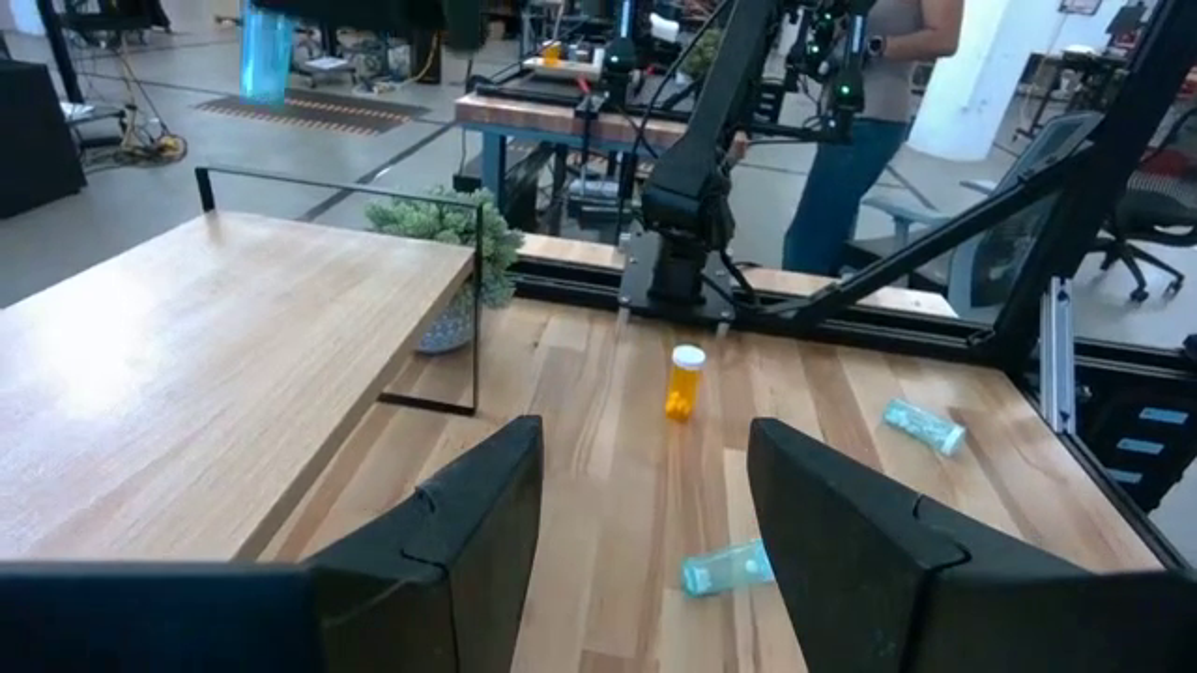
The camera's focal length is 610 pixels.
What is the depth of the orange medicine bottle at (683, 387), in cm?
53.7
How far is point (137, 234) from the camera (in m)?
2.54
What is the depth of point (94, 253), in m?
2.37
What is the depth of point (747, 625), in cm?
35.8
